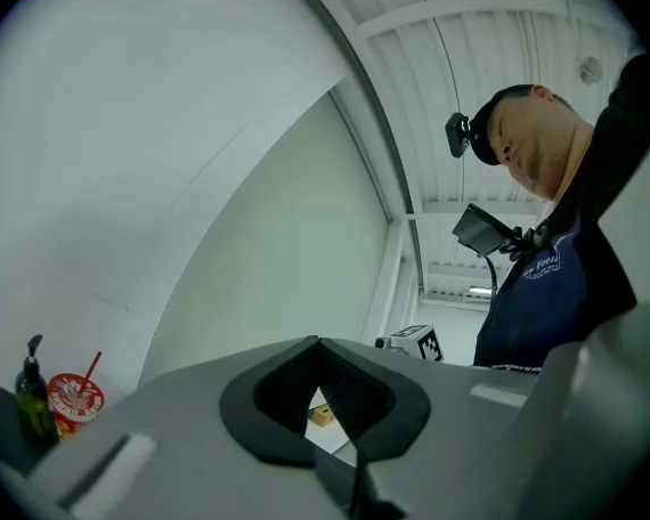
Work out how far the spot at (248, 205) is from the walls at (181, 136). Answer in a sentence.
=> In the real scene, the spot at (248, 205) and the walls at (181, 136) are separated by 31.2 cm, point to point.
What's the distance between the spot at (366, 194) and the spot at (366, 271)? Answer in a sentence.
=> The distance of the spot at (366, 194) from the spot at (366, 271) is about 66.8 cm.
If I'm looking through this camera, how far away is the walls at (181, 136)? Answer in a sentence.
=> The range from the camera to the walls at (181, 136) is 26.1 cm.
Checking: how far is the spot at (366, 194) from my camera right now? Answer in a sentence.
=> Along the camera's viewing axis, the spot at (366, 194) is 140.8 cm out.
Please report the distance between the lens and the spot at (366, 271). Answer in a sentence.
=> Looking through the camera, the spot at (366, 271) is about 147.9 cm away.
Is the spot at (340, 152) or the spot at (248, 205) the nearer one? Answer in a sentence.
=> Looking at the spot at (340, 152) and the spot at (248, 205), what sits nearer the lens is the spot at (248, 205).
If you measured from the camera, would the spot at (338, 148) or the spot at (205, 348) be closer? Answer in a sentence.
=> The spot at (338, 148) and the spot at (205, 348) differ in depth, and the closer of them is the spot at (205, 348).
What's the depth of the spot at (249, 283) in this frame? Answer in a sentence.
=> Measured from the camera, the spot at (249, 283) is 58.4 cm away.
